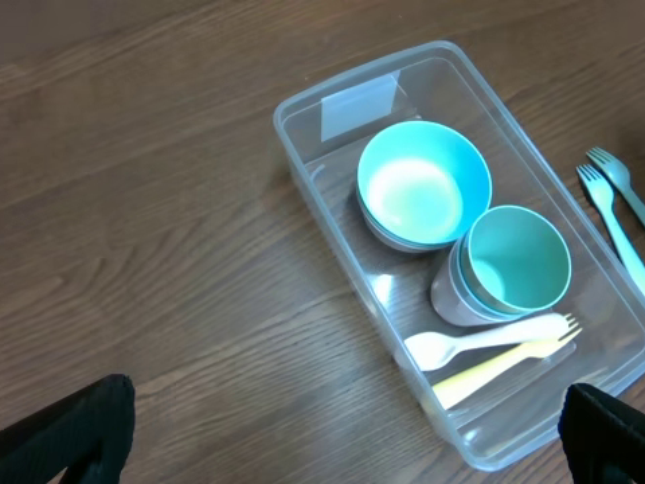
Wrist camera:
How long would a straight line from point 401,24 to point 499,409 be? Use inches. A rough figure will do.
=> 17 inches
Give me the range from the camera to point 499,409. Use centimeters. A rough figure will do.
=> 38 centimeters
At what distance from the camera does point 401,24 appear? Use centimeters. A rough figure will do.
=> 52 centimeters
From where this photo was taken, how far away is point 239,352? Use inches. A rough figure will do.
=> 15 inches
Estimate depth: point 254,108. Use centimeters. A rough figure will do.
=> 47 centimeters
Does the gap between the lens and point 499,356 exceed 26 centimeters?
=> Yes
